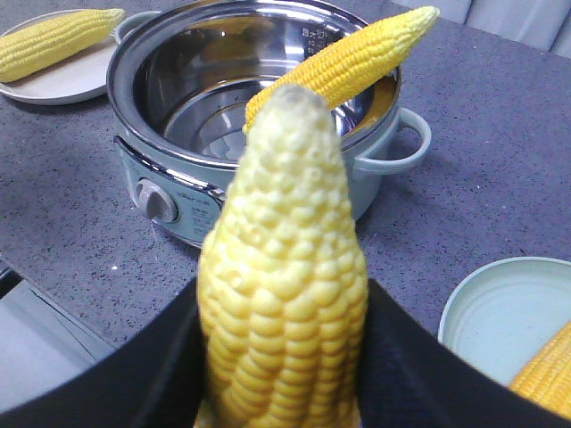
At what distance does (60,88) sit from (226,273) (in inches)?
20.89

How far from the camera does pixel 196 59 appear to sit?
17.32 inches

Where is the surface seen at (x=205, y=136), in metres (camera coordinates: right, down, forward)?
(-0.080, -0.064, 0.453)

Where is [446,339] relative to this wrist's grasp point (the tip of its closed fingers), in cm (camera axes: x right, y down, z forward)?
(12.0, 7.4, 20.9)

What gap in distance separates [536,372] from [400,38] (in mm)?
243

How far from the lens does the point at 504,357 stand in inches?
13.20

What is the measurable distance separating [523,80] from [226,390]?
59.3 centimetres

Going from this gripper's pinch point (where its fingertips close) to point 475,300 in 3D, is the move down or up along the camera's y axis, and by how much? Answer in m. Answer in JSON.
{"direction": "down", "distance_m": 0.051}

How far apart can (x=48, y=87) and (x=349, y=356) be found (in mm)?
551

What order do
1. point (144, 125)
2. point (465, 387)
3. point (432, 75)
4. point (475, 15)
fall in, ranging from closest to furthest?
point (465, 387)
point (144, 125)
point (432, 75)
point (475, 15)

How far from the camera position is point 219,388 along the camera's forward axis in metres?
0.097

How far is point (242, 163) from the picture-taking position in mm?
93

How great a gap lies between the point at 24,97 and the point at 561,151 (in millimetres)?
590

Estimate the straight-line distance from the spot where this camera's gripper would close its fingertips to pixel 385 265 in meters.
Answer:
0.282

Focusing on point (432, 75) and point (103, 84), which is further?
point (432, 75)

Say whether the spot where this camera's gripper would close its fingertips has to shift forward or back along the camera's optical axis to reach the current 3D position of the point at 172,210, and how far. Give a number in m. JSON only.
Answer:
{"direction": "forward", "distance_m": 0.205}

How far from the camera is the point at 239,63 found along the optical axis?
18.14 inches

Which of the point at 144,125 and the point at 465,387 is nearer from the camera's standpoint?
the point at 465,387

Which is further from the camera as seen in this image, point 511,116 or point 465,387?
point 511,116

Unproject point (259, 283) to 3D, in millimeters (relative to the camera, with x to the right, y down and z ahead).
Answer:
(-5, 17, 87)

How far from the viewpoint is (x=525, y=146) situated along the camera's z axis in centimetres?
48.3

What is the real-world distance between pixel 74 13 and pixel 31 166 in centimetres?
22.9

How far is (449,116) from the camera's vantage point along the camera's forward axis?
0.517 meters

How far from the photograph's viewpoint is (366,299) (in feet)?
0.325

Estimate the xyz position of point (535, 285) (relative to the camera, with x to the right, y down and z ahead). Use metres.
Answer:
(0.209, 0.072, 0.370)

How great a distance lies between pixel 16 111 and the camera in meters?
0.513

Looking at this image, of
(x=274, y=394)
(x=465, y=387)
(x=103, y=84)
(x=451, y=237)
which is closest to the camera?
(x=465, y=387)
